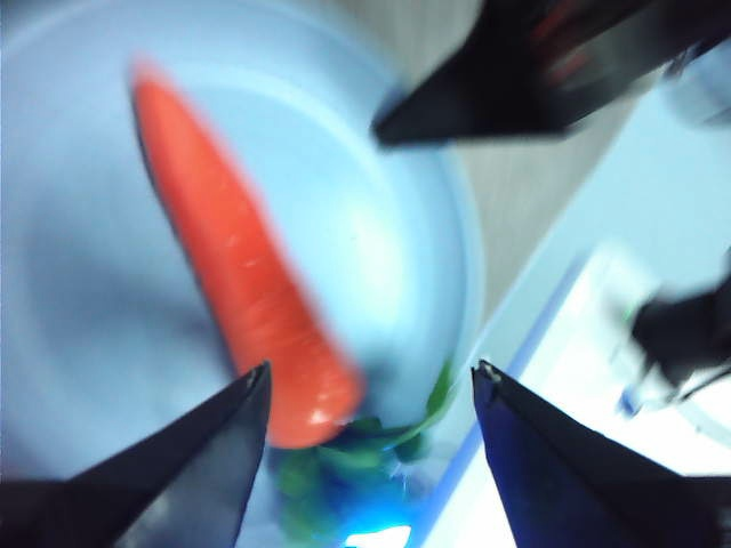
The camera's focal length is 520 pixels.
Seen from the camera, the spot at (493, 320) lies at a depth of 36.2 cm.
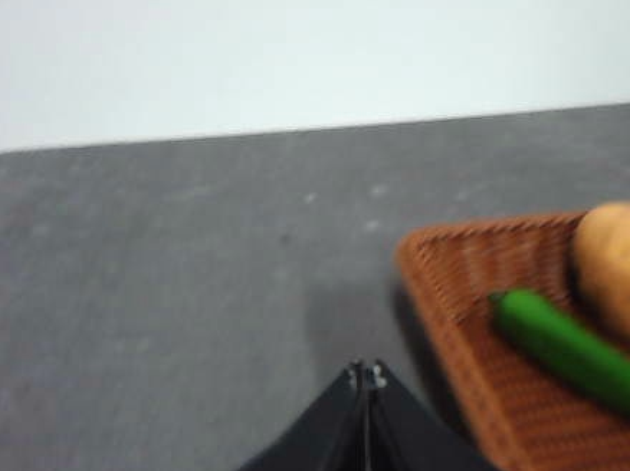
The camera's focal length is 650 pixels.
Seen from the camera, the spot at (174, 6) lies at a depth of 71.9 cm.
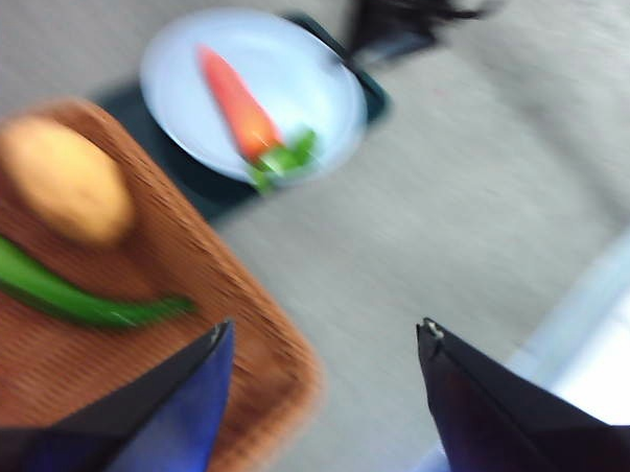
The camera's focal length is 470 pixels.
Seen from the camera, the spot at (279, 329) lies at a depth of 33.2 cm.
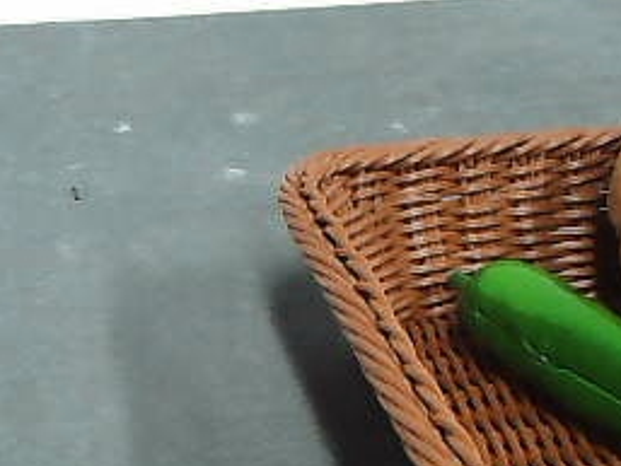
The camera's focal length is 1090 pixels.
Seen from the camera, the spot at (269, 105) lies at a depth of 61.7 cm.
